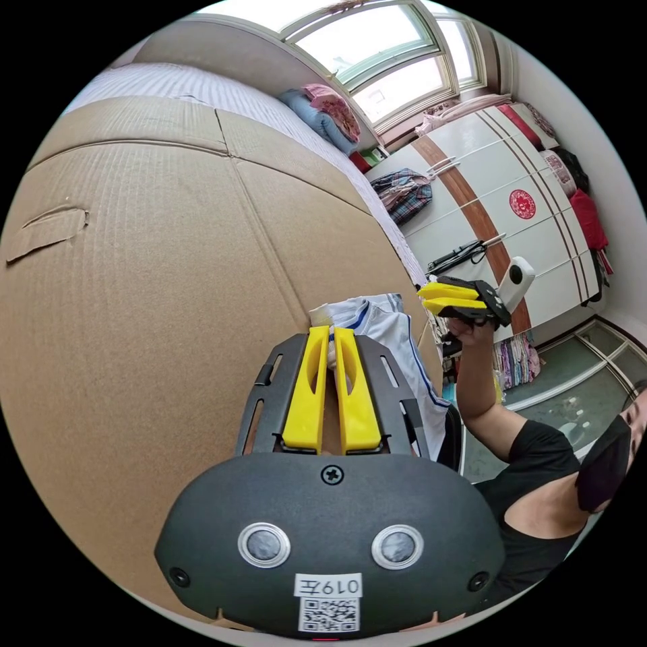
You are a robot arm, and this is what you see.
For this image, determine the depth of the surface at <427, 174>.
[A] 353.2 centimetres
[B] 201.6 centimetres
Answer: B
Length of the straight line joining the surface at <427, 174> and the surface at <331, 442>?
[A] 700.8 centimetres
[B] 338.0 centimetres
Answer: B
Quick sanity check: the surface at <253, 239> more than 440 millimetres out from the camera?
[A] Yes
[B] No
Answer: B
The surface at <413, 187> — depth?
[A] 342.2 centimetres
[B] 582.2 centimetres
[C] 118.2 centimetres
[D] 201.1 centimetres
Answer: D
